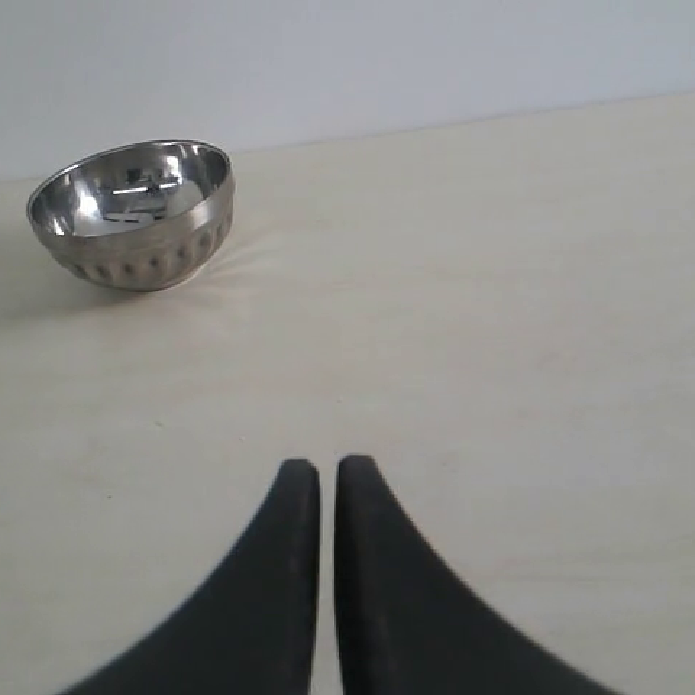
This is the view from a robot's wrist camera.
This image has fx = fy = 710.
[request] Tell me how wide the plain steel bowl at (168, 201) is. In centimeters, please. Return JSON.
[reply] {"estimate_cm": 12.1}
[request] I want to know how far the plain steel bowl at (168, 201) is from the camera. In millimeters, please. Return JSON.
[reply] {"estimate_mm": 511}
